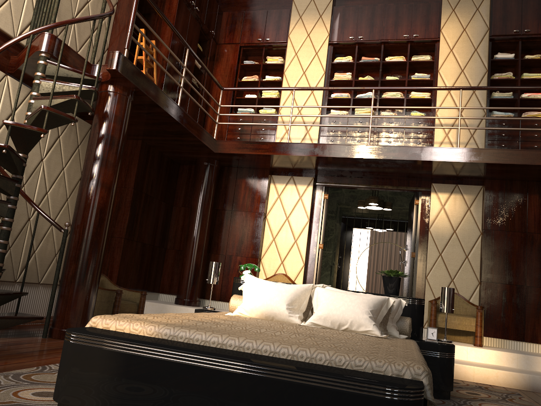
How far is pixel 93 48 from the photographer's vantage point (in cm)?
426

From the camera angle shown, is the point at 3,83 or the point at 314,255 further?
the point at 314,255

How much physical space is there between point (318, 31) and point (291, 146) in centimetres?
212

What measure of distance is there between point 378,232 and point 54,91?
18.2ft

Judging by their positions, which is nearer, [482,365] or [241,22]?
[482,365]

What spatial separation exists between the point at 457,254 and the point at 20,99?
4.94m

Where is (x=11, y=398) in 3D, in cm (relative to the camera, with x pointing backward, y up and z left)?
(-196, -82, 108)

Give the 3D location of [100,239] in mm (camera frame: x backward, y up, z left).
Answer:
(-3978, -307, 1442)

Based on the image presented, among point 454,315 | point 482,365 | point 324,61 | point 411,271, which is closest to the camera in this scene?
point 482,365

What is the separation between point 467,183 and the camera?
5.78 meters

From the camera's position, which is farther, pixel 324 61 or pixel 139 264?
pixel 324 61

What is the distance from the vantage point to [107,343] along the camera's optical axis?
1.77m

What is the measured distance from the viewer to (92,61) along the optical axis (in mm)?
4234

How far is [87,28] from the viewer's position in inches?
198

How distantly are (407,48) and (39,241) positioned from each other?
530 centimetres

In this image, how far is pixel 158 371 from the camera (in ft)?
5.56

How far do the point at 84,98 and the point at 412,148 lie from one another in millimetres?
3438

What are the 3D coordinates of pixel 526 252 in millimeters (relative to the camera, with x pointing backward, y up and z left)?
(-5342, -563, -2918)

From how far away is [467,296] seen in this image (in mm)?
5477

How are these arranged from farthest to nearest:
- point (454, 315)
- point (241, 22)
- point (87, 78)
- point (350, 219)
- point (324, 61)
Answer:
point (350, 219)
point (241, 22)
point (324, 61)
point (454, 315)
point (87, 78)

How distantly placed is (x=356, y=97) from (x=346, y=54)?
79cm

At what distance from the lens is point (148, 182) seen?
235 inches

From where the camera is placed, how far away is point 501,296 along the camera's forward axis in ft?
17.4
